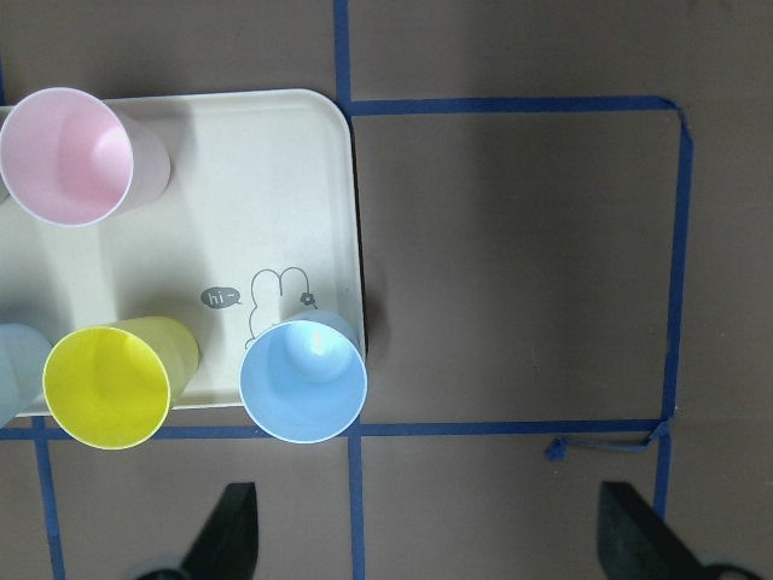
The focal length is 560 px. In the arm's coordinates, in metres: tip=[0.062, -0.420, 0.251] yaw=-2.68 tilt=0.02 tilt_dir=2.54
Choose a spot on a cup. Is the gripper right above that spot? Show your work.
Cup: pixel (79, 162)
Spot straight below the gripper: (406, 325)
Offset right in the picture ≈ -0.211 m
Offset up in the picture ≈ 0.119 m
Picture right, in the arm's axes = (cos(yaw), sin(yaw)) = (cos(-2.68), sin(-2.68)) = (-0.895, -0.445)
Picture up, in the arm's axes = (-sin(yaw), cos(yaw)) = (0.445, -0.895)
Move = offset right · picture right + offset up · picture up = -0.211 · (-0.895, -0.445) + 0.119 · (0.445, -0.895) = (0.242, -0.013) m
New position = tip + move = (0.062, -0.420) + (0.242, -0.013) = (0.304, -0.433) m
Distance to move = √(0.242² + (-0.013)²) = 0.242 m
Lined up (within 0.02 m)? 0.242 ≥ 0.02, so no
